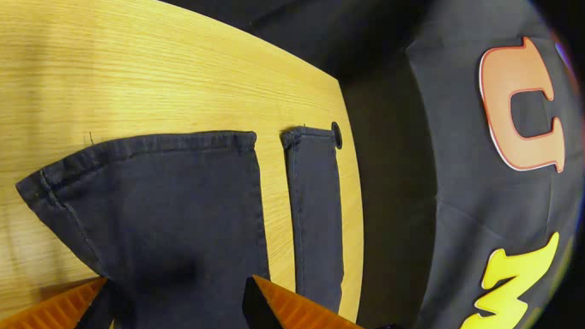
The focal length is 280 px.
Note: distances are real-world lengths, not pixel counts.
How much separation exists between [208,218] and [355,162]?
0.530 meters

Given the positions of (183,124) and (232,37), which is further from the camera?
(232,37)

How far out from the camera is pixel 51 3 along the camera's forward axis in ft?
0.323

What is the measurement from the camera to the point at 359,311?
2.299ft

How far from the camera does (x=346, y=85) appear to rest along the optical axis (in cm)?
73.0

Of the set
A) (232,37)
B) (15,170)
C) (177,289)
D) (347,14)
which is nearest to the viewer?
(15,170)

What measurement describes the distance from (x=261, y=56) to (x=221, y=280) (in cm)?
29.1

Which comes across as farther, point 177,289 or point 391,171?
point 391,171

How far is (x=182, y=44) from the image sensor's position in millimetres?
203

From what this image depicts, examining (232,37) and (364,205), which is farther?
(364,205)

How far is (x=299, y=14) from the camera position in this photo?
0.610m

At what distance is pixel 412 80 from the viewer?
607 mm

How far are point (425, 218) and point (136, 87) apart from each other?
2.198 ft

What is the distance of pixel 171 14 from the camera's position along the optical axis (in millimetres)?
198

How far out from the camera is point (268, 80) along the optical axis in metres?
0.325

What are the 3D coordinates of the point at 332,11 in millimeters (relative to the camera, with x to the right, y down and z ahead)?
(141, -429, 602)

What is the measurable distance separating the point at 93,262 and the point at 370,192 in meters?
0.677

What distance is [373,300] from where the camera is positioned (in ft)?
2.227

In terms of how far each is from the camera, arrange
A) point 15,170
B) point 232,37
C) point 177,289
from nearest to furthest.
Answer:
point 15,170, point 177,289, point 232,37

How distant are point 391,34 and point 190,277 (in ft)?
2.415

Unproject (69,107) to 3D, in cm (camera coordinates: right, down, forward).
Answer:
(-12.0, -4.0, 11.3)

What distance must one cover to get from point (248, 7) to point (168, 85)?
0.539 meters

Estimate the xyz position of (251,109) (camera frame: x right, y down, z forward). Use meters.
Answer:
(-0.040, -0.065, 0.279)
